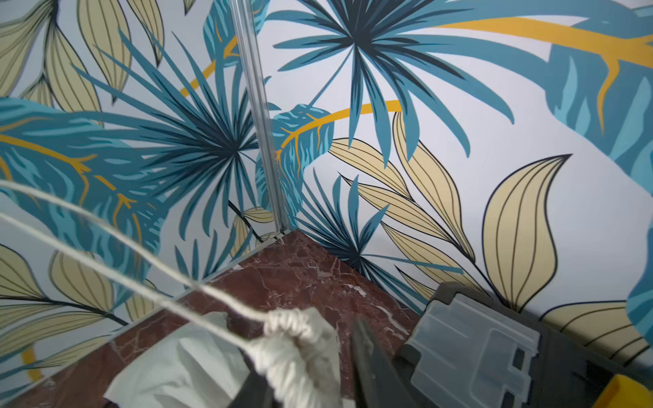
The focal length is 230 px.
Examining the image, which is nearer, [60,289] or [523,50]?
[523,50]

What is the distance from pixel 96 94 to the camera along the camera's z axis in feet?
1.309

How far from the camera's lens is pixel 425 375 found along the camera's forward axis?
221mm

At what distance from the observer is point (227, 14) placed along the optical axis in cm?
49.9

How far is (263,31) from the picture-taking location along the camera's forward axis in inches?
19.88

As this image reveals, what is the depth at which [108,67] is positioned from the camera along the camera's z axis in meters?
0.400

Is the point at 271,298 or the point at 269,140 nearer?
the point at 271,298

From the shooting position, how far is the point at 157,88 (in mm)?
455

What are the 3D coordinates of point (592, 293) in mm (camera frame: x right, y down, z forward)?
(317, 101, 267)

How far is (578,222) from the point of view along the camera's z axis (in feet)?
0.835

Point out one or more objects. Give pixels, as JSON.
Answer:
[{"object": "white drawstring", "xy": [123, 239]}]

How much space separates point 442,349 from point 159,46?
0.637 m

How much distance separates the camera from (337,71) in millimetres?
408

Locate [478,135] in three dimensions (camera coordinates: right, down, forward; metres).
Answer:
(0.202, -0.077, 0.292)

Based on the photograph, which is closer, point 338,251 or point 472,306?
point 472,306

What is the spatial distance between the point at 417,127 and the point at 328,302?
37.4cm

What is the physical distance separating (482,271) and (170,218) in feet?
2.096

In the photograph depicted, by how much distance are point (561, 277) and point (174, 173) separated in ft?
2.266
